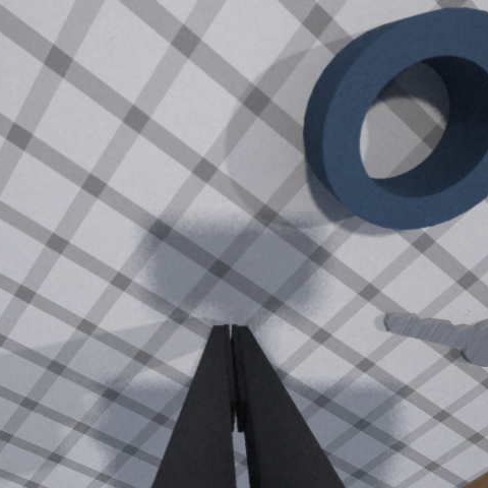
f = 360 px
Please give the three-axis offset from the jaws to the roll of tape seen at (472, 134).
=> right: 2.4 inches; up: 2.6 inches; back: 0.2 inches
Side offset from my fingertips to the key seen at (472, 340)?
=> right: 3.5 inches
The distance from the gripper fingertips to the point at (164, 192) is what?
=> 2.1 inches
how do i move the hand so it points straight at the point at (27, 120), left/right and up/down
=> left: 2.2 inches; up: 2.7 inches
